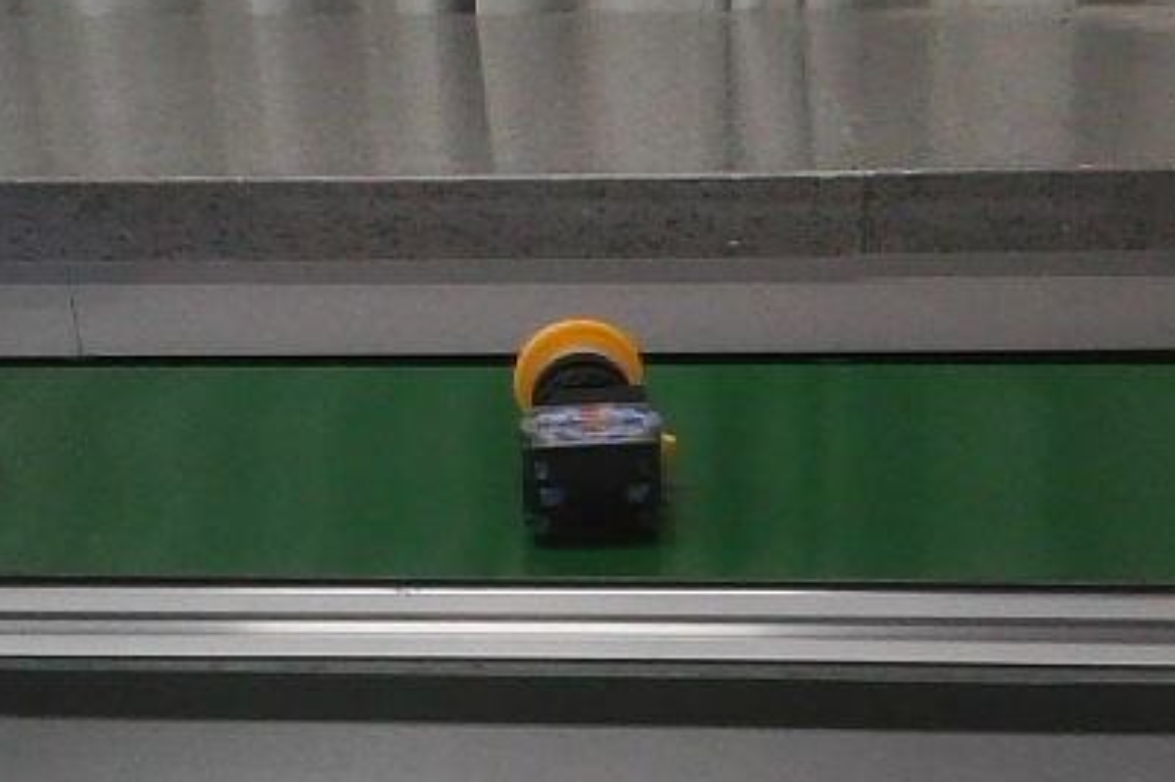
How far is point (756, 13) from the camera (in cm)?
120.8
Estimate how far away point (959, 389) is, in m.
0.461
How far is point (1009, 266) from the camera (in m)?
0.672
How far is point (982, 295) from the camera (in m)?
0.676
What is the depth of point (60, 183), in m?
0.660
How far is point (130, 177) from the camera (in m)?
0.658
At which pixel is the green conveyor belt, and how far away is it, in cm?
(168, 474), 41.9 cm
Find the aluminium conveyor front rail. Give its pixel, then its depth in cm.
(168, 627), 36.9 cm
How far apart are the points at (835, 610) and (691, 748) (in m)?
0.072
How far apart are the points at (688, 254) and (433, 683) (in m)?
0.302
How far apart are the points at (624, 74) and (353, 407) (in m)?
0.870
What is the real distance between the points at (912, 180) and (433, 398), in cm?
27.6
